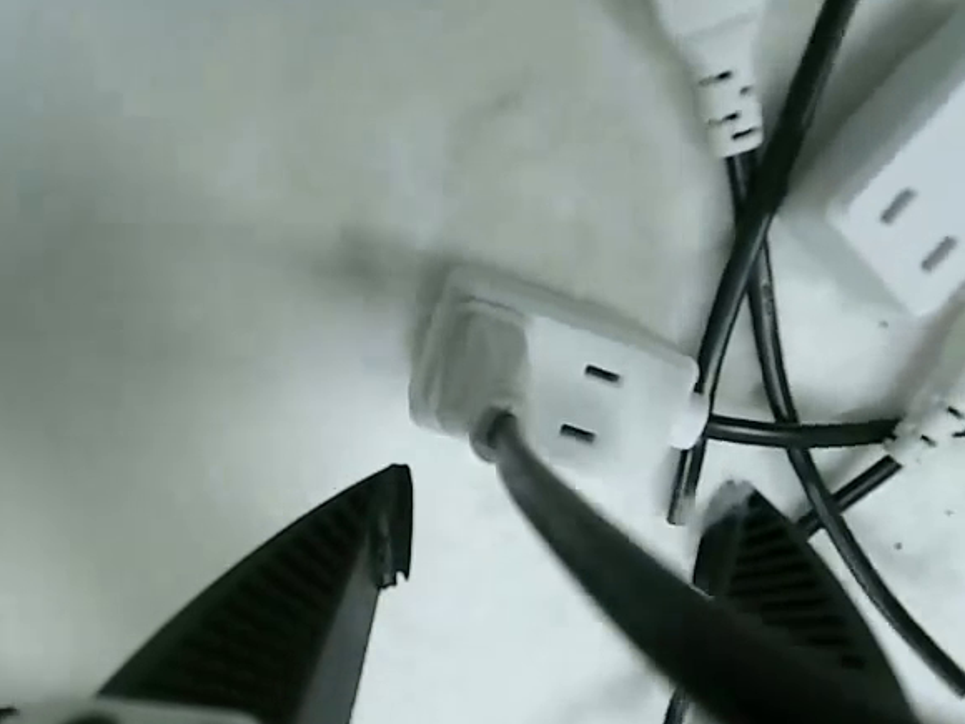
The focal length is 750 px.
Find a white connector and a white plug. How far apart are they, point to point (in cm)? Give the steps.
White connector: pixel (711, 20), depth ≈ 13.1 cm
White plug: pixel (599, 391), depth ≈ 14.5 cm
Gap across the image ≈ 6.7 cm
Depth gap = 14.5 - 13.1 = 1.4 cm
Straight-line distance = √(gap across the image² + depth gap²) = √(6.7² + 1.4²) = 6.8 cm
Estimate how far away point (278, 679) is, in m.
0.085
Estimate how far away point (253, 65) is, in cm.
13.4
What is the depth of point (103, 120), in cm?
13.5
